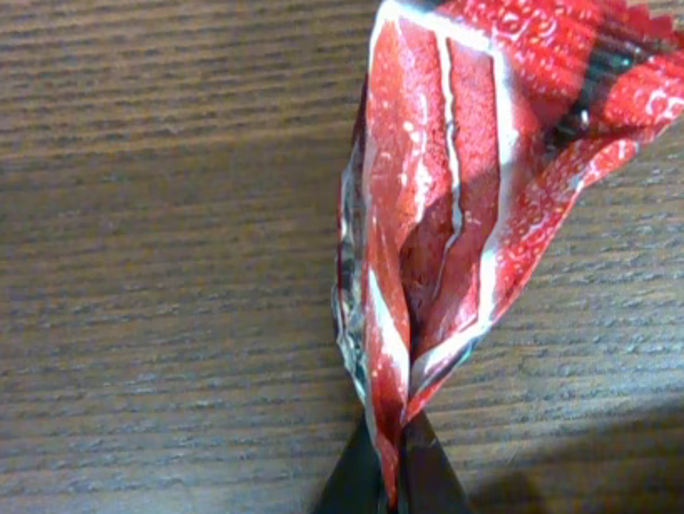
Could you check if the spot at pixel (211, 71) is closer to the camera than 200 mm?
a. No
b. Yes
b
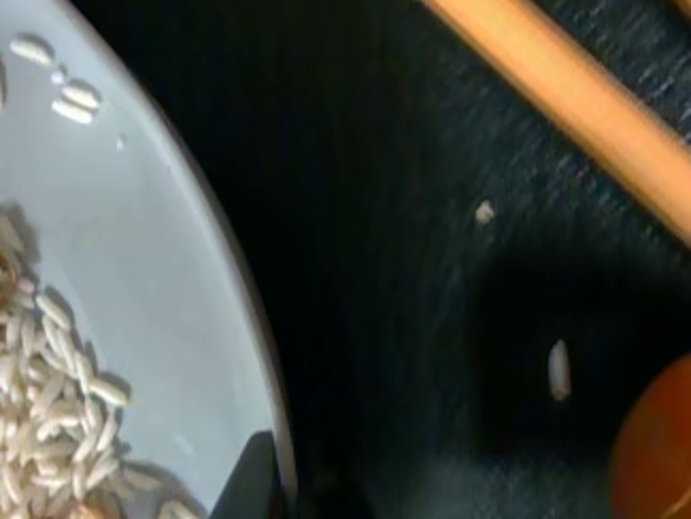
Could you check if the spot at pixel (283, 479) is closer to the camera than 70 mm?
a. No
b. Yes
a
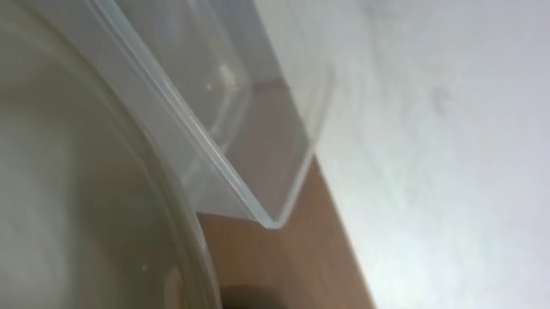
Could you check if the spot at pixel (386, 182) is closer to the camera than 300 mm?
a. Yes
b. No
b
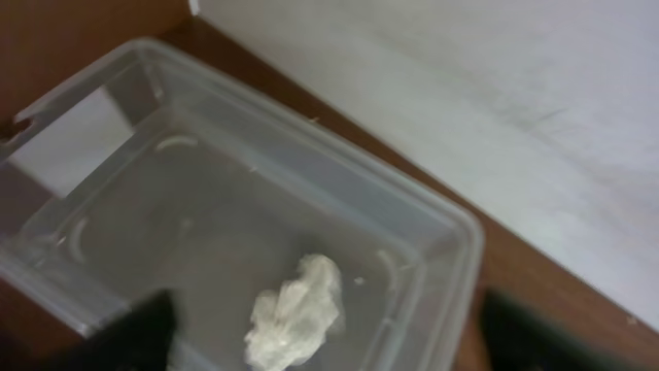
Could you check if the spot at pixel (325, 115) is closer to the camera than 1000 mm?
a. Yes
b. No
a
